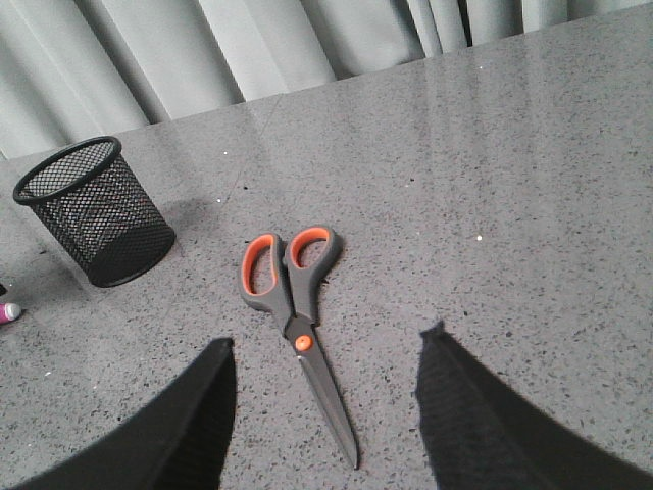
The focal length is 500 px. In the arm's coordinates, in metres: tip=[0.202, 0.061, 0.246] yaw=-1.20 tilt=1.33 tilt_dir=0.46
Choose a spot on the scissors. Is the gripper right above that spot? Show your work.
Scissors: at (291, 296)
Going straight down, the gripper lands: below the image
Gap right in the image ≈ -0.069 m
Gap up in the image ≈ 0.172 m
Image right, in the arm's axes = (cos(yaw), sin(yaw)) = (cos(-1.20), sin(-1.20)) = (0.362, -0.932)
Image up, in the arm's axes = (-sin(yaw), cos(yaw)) = (0.932, 0.362)
Move = gap right × image right + gap up × image up = -0.069 × (0.362, -0.932) + 0.172 × (0.932, 0.362) = (0.135, 0.127) m
New position = tip + move = (0.202, 0.061) + (0.135, 0.127) = (0.337, 0.188) m
Distance to move = √(0.135² + 0.127²) = 0.185 m
Lined up (within 0.02 m)? 0.185 ≥ 0.02, so no
